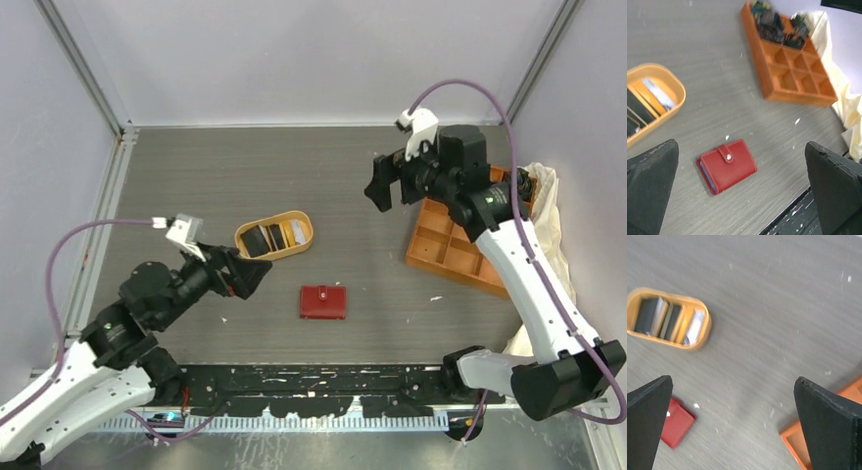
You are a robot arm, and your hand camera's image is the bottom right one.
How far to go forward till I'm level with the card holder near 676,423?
8.1 centimeters
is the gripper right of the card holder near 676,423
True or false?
true
